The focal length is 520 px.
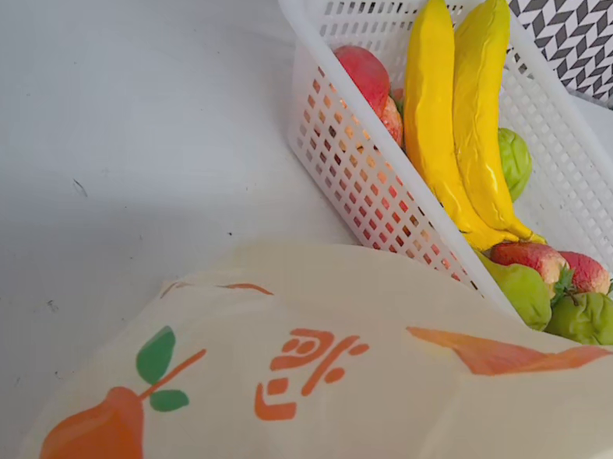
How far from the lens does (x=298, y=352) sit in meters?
0.153

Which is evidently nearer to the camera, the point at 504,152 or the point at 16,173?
the point at 16,173

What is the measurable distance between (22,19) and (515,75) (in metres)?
0.354

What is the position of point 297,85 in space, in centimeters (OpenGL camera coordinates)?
(0.0, 8.4, -38.3)

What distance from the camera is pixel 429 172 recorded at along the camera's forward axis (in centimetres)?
41.9

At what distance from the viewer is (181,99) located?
42.5 cm

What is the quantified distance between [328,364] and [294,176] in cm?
29.2

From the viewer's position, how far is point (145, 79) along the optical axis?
41.9cm

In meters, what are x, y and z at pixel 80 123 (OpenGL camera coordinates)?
(-0.116, 0.050, -0.383)

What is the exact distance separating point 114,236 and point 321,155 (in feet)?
0.430

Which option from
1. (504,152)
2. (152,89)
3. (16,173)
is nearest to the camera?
(16,173)

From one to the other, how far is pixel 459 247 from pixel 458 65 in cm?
18.2

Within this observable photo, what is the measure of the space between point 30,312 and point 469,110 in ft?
0.979

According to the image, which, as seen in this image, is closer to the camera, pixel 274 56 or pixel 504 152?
pixel 504 152

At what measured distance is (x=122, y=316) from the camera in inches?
12.76

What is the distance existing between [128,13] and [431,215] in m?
0.250

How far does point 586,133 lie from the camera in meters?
0.456

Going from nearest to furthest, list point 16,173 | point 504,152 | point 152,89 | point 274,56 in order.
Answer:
1. point 16,173
2. point 152,89
3. point 504,152
4. point 274,56

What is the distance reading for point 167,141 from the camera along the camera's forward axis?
400mm

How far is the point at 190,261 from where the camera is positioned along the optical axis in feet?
1.174

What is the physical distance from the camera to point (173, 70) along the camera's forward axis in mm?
434

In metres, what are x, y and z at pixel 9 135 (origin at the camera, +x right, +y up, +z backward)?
(-0.140, 0.039, -0.360)
